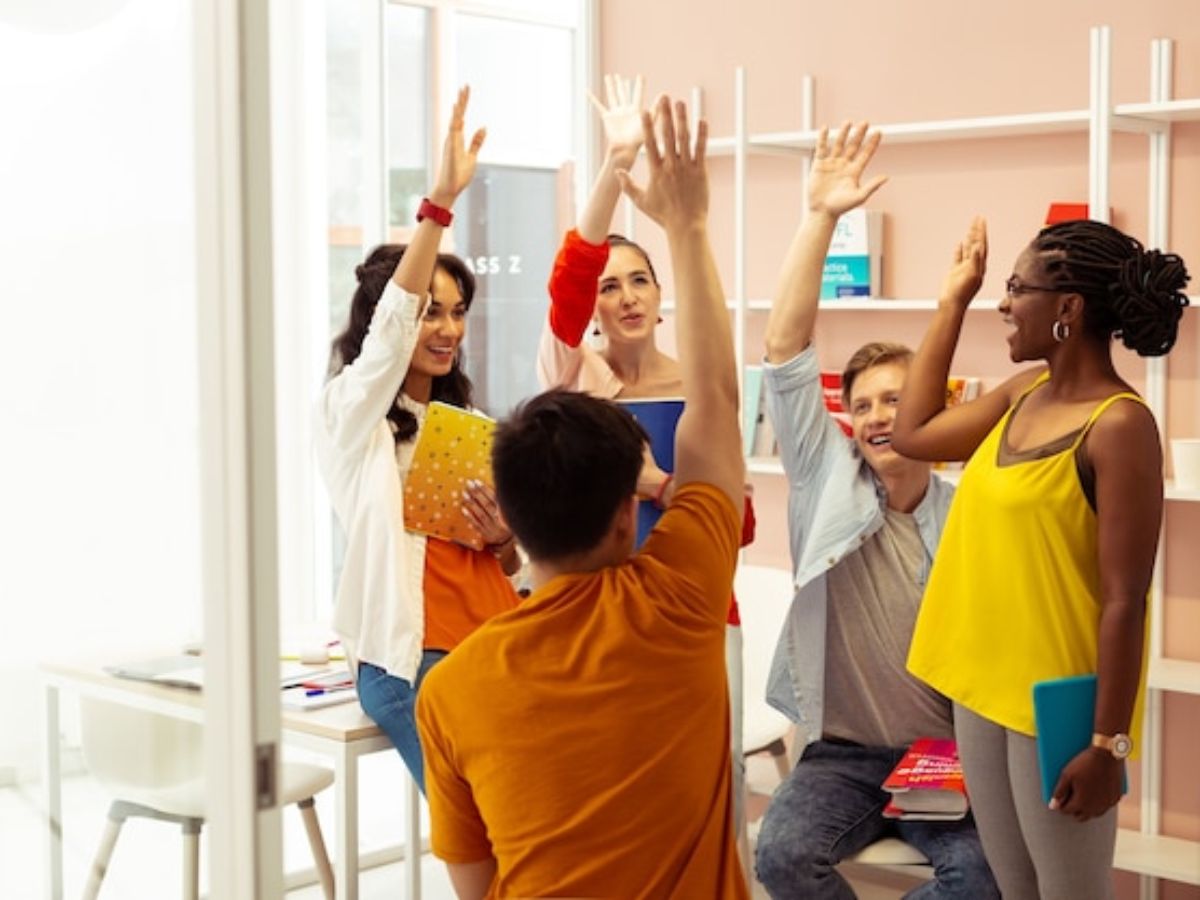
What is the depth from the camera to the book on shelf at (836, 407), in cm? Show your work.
Edges: (835, 372), (846, 435)
Real size across the view ≈ 16.9 cm
Size in the image = sqrt((846 - 835)^2 + (435 - 372)^2) = 64 px
Focal length ≈ 1610 px
Depth = focal length * real size / size in the image = 1610 * 16.9 / 64 = 425.1 cm
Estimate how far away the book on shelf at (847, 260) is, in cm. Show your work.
Edges: (853, 209), (850, 299)
Real size across the view ≈ 23.8 cm
Size in the image = sqrt((853 - 850)^2 + (299 - 209)^2) = 90 px
Depth = focal length * real size / size in the image = 1610 * 23.8 / 90 = 425.8 cm
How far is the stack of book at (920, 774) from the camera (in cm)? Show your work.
Edges: (882, 785), (965, 785)
Real size across the view ≈ 14.5 cm
Size in the image = 965 - 882 = 83 px
Depth = focal length * real size / size in the image = 1610 * 14.5 / 83 = 281.3 cm
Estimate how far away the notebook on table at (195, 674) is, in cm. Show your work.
Edges: (104, 671), (344, 671)
Real size across the view ≈ 27.6 cm
Size in the image = 344 - 104 = 240 px
Depth = focal length * real size / size in the image = 1610 * 27.6 / 240 = 185.2 cm
